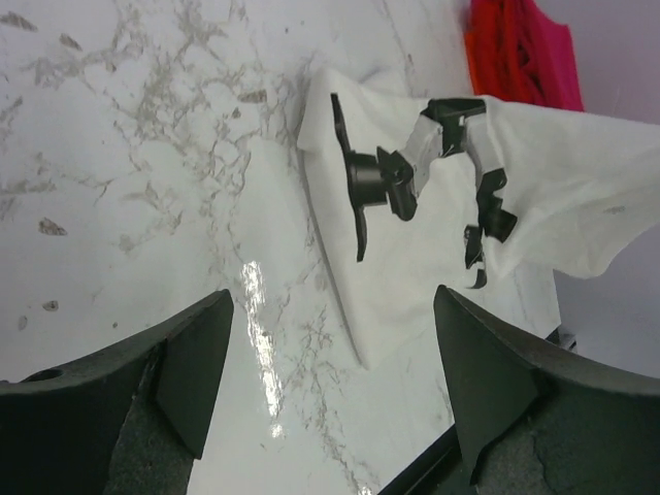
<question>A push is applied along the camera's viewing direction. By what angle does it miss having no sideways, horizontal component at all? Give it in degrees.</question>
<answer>47 deg</answer>
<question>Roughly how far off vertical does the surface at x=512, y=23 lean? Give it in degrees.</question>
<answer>11 deg</answer>
